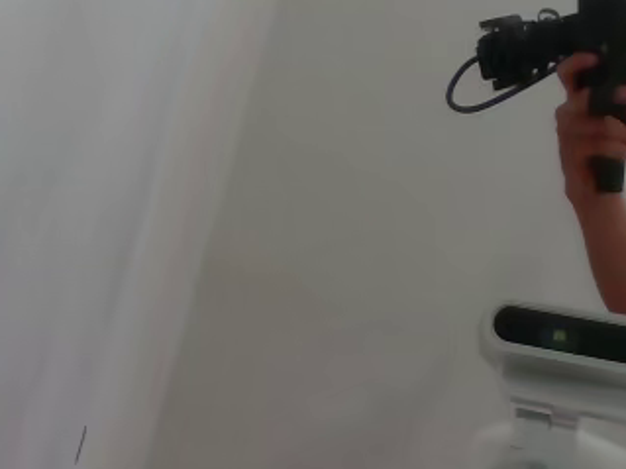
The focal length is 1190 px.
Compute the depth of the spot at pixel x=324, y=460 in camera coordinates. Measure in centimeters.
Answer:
That's 161.8cm.
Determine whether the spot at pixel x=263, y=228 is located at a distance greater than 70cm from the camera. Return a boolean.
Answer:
true
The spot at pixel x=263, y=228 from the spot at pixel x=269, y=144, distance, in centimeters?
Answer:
Straight line: 11.8cm.
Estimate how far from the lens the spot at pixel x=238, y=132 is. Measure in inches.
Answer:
About 65.1in.
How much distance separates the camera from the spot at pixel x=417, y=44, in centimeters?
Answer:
That's 165.3cm.
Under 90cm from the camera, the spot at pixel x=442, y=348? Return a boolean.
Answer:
false
